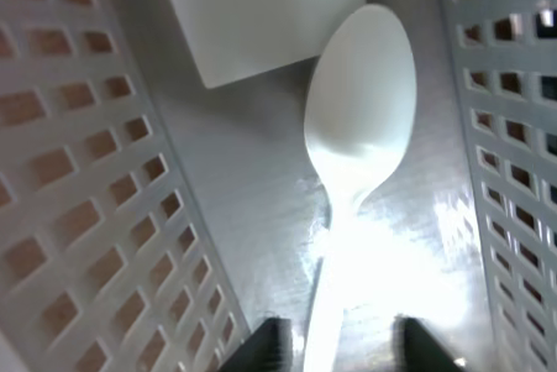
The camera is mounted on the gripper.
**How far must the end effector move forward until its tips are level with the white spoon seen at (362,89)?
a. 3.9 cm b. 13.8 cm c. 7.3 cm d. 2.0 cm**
c.

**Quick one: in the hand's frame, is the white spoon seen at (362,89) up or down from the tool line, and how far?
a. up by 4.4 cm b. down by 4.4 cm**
a.

